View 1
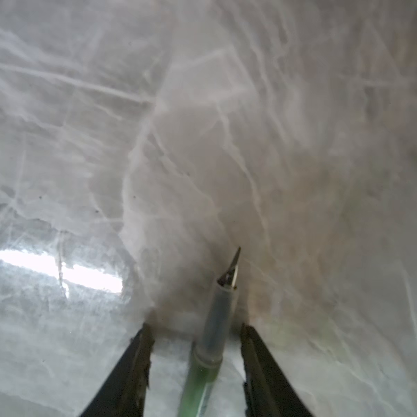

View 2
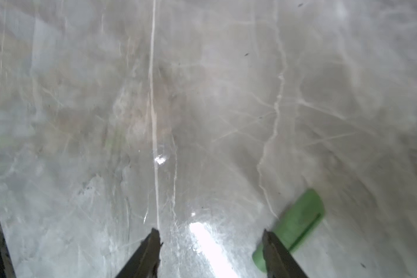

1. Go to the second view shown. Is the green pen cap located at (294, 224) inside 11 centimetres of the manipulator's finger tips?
yes
